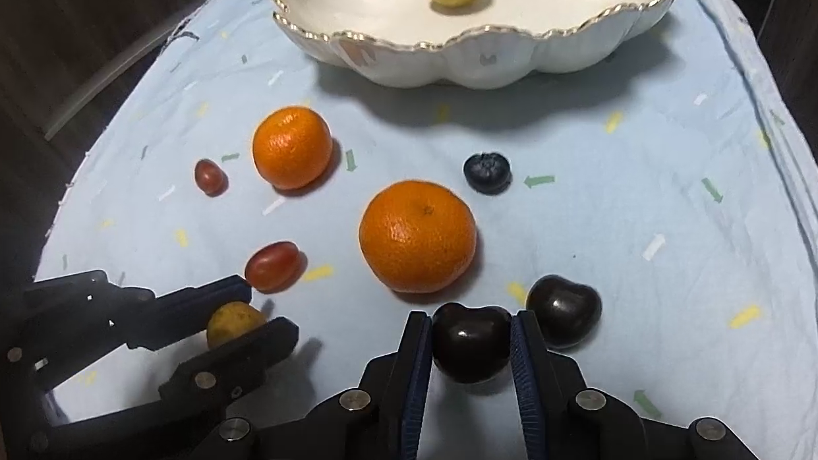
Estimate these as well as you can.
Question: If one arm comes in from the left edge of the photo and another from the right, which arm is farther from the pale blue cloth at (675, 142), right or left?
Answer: left

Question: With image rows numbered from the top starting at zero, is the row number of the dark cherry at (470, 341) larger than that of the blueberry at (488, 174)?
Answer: yes

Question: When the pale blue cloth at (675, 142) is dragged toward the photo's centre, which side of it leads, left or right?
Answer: left

